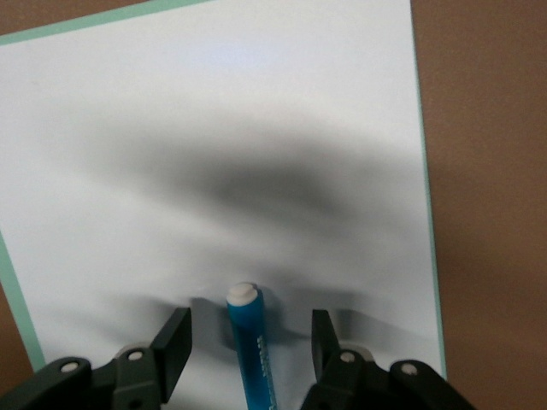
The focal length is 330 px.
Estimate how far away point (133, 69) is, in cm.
14.9
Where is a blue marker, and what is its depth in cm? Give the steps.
Location: (252, 347)
Opposite edges: (236, 349), (265, 345)
Size in pixels = sqrt((265 - 236)**2 + (349 - 345)**2) = 29 px
Physical size ~ 1.5 cm
Depth = focal length * physical size / size in pixels = 330 * 1.5 / 29 = 17.1 cm
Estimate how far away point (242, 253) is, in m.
0.163
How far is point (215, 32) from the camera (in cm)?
14.4
